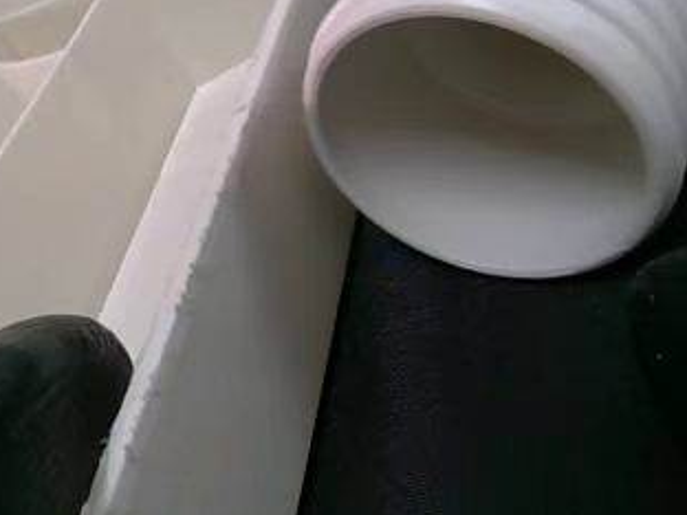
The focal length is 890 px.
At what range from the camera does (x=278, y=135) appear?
0.424ft

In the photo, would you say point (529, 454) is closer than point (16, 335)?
No

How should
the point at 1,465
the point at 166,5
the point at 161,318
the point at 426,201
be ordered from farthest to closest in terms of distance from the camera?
the point at 166,5 → the point at 426,201 → the point at 161,318 → the point at 1,465

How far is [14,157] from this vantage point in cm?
18.2

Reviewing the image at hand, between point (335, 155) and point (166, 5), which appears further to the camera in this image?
point (166, 5)

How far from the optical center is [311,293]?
0.437 ft

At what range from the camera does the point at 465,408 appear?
0.420 feet

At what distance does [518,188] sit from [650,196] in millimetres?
26

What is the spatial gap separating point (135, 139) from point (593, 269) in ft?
0.376

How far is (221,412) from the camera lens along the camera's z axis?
10.5cm

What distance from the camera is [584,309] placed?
13.0 cm

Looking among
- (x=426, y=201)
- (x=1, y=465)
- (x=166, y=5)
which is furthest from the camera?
(x=166, y=5)

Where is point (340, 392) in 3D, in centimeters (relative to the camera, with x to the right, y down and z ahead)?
(-0.1, 2.1, 13.7)

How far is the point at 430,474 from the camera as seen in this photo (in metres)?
0.123

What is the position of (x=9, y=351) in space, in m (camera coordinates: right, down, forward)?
(-0.031, 0.009, 0.080)

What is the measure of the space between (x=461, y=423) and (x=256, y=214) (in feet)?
0.136

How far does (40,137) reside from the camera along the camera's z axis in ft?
0.616

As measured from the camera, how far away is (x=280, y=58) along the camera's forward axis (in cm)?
13.6

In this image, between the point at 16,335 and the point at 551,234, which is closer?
the point at 16,335

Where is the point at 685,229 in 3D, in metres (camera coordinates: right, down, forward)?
(0.049, -0.004, 0.130)

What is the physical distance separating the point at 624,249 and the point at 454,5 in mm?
43

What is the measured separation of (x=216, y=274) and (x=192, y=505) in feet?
0.092

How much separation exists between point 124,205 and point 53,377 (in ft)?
0.386
